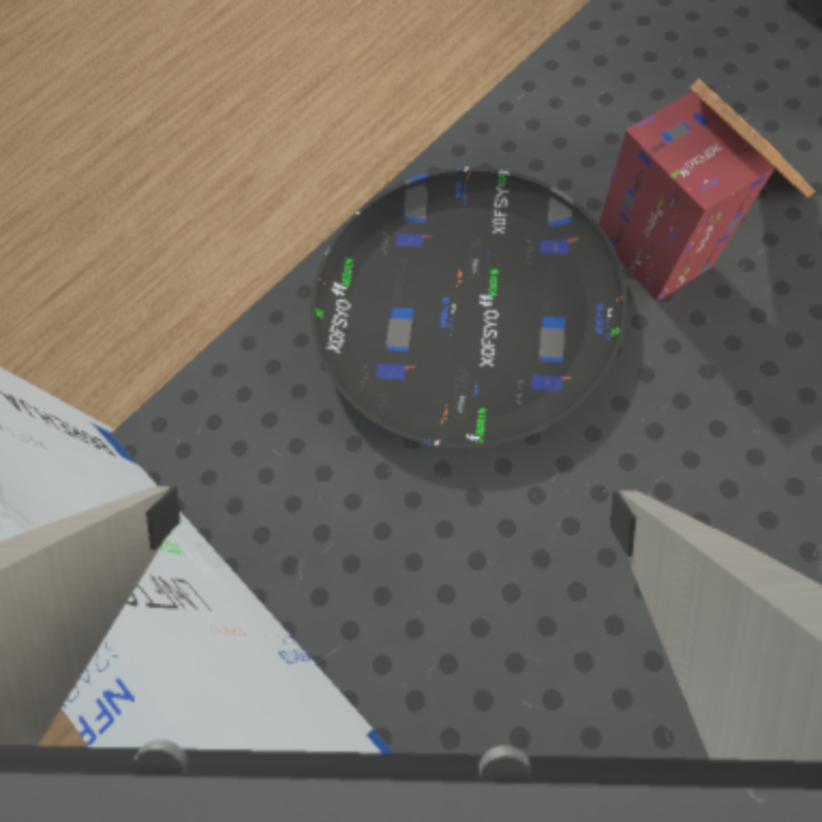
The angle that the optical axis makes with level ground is 70 deg.
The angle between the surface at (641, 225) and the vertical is 0 deg.
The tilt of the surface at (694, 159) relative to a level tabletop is 0 deg.
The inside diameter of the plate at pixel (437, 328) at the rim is 8 inches.
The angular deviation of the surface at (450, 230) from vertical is 90 deg.
